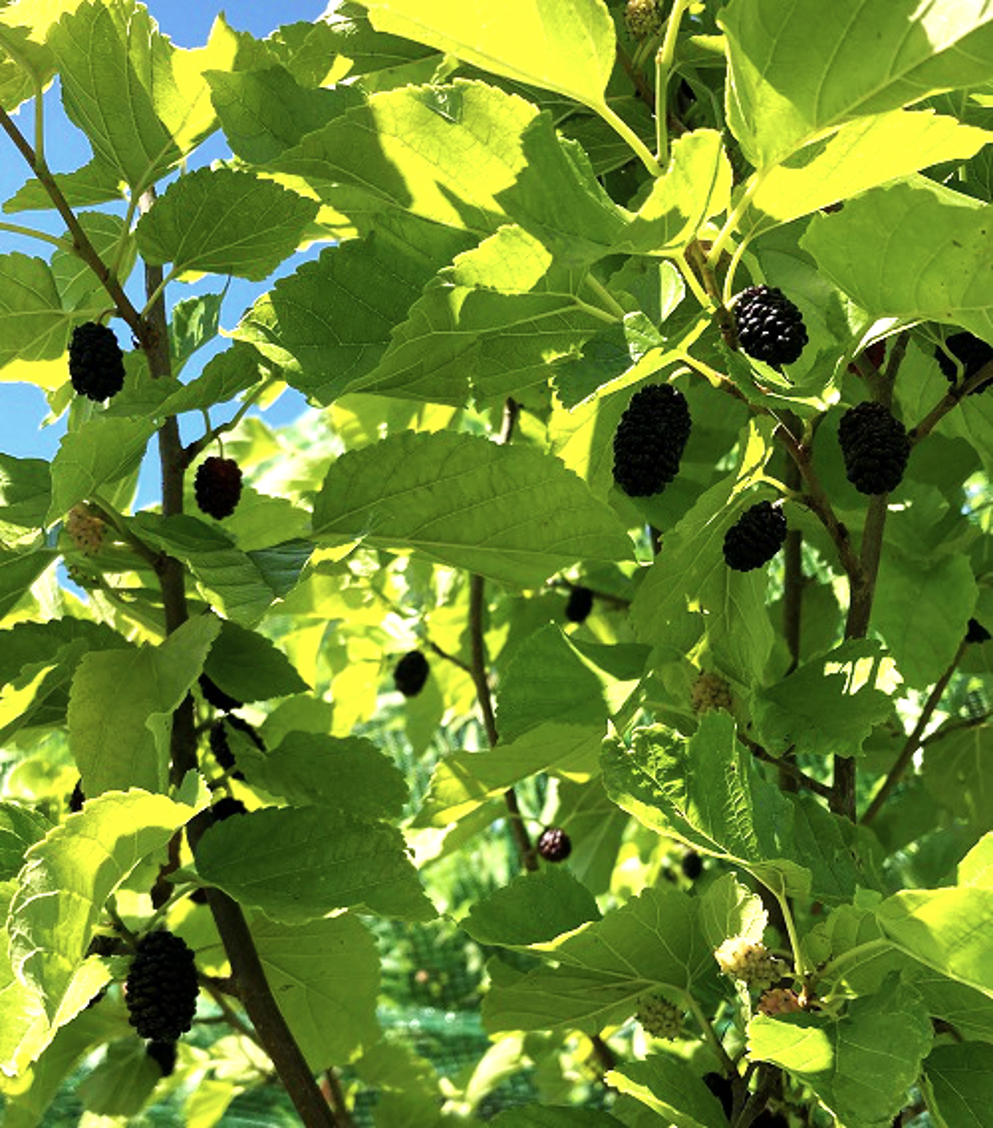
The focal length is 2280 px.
The camera sees the green leaf at pixel column 465, row 505 at a depth of 54.8 centimeters.
In real life, the ripe black mulberry at pixel column 650, row 439 is about 2.6 centimeters long.
From the image, the width of the ripe black mulberry at pixel column 650, row 439 is estimated at 1.5 centimeters.
A gripper closing on the brown branch at pixel column 912, row 739 needs an opening of about 0.4 centimeters.
Comparing the ripe black mulberry at pixel column 650, row 439 and the brown branch at pixel column 912, row 739, the smaller distance from the camera belongs to the ripe black mulberry.
Straight-line distance, the ripe black mulberry at pixel column 650, row 439 to the green leaf at pixel column 465, row 505: 5.8 centimeters.
